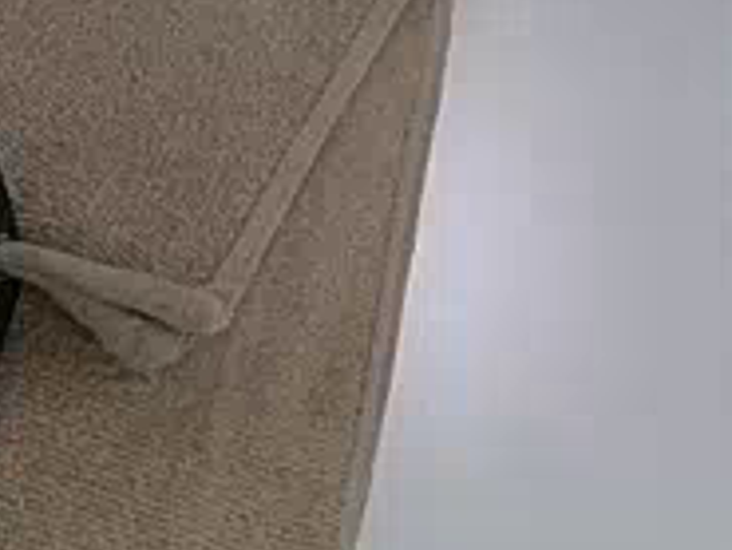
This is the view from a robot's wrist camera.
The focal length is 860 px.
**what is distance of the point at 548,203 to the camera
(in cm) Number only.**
34.4

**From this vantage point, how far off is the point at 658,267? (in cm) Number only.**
37.4

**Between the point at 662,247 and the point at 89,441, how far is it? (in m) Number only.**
0.271

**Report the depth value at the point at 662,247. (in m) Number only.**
0.382

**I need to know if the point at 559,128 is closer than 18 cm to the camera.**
no

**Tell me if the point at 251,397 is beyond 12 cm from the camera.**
yes

